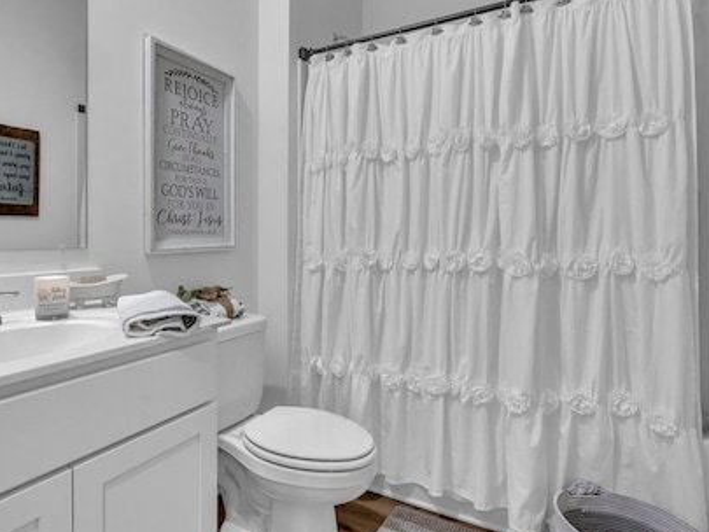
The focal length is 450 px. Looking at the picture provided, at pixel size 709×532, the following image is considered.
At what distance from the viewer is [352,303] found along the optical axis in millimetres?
1943

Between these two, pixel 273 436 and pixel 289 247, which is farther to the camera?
pixel 289 247

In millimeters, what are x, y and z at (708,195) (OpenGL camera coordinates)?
(1152, 246, -1620)

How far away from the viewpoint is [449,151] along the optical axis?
173cm

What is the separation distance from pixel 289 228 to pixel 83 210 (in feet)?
2.95

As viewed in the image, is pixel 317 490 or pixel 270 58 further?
pixel 270 58

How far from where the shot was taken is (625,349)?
5.17 feet

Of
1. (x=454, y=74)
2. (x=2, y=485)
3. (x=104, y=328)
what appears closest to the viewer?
(x=2, y=485)

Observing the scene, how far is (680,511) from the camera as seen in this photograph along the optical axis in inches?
60.7

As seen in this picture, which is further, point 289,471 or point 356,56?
point 356,56

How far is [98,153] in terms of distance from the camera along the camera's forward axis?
4.25ft

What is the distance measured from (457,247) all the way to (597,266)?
0.44 metres

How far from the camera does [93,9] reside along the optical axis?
1239mm

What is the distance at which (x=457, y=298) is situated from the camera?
177cm

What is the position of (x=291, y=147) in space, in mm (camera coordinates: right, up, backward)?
(-294, 539, -1970)

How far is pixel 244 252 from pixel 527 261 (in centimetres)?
113

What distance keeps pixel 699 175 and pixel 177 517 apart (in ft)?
6.21

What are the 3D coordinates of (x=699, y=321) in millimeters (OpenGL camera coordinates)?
(1094, -165, -1612)

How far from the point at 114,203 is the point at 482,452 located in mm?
1542

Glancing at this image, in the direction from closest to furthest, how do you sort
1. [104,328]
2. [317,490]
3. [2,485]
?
[2,485]
[104,328]
[317,490]

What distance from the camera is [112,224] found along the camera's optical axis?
137 cm

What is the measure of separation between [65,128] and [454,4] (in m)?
1.97

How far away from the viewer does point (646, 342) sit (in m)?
1.52
